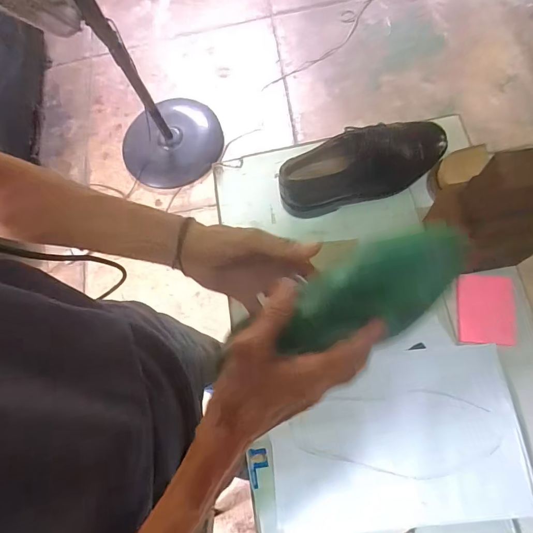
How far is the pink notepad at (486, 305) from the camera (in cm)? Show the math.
Opposite edges: (486, 275), (486, 343)
Real span across the line of sight: about 9.9 cm
Span in pixels = 343 - 275 = 68 px
Focal length: about 390 px
Distance from the camera = focal length * real span / span in pixels = 390 * 9.9 / 68 = 56.8 cm
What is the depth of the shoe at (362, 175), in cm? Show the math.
Opposite edges: (278, 187), (447, 140)
Real span across the line of sight: about 27.5 cm
Span in pixels = sqrt((447 - 278)^2 + (187 - 140)^2) = 175 px
Distance from the camera = focal length * real span / span in pixels = 390 * 27.5 / 175 = 61.3 cm
